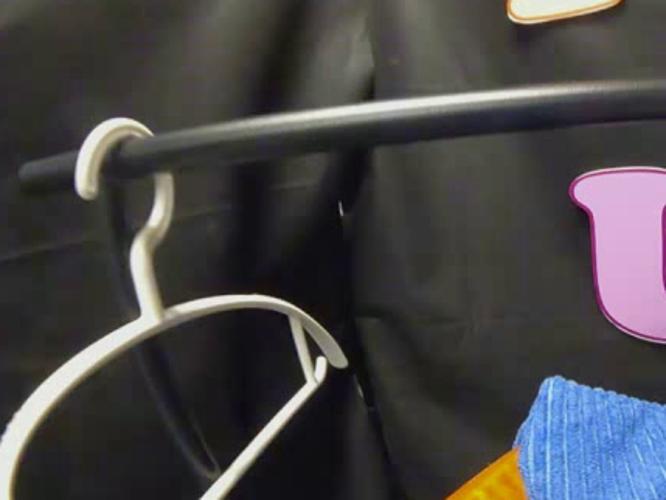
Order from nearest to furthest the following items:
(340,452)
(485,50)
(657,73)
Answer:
(657,73) → (485,50) → (340,452)

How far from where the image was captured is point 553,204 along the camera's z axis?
0.605 meters

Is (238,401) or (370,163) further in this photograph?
(370,163)

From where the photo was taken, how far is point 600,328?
0.604m

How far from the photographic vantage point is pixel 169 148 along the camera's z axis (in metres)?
0.188

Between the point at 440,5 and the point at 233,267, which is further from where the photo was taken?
the point at 440,5

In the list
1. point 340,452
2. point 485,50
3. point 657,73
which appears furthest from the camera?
point 340,452

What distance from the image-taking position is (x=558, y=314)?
2.058 feet

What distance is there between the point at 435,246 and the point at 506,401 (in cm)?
28.4

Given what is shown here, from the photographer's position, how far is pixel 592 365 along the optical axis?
2.027 ft

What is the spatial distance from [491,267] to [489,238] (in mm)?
47

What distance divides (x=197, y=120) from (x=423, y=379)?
1.679ft

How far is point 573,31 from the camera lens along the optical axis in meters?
0.550

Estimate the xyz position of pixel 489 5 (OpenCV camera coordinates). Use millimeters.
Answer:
(195, -401, 614)

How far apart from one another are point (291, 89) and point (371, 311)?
37.1cm

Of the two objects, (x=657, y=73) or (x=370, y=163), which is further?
(x=370, y=163)

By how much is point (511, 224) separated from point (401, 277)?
181 mm

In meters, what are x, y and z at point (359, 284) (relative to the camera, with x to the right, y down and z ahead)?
(0.038, 0.057, 0.740)

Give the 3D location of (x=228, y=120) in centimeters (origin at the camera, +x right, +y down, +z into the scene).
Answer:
(-12.4, -14.9, 52.7)

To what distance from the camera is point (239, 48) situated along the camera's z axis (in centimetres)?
53.7

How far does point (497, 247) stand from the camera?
64.8 cm

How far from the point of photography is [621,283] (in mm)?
580

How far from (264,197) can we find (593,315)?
463 mm
